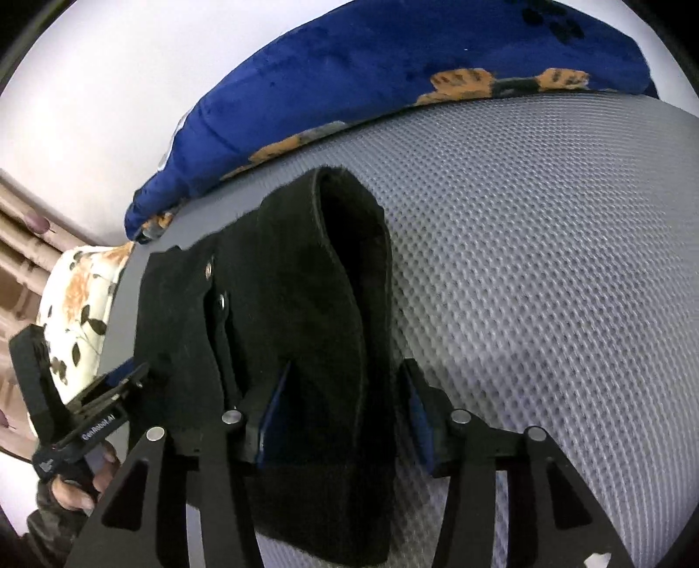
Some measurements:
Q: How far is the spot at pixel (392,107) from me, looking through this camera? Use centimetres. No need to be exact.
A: 19 cm.
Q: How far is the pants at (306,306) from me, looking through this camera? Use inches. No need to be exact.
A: 4 in.
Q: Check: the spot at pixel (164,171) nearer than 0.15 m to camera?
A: No.
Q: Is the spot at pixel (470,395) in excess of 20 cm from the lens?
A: No.
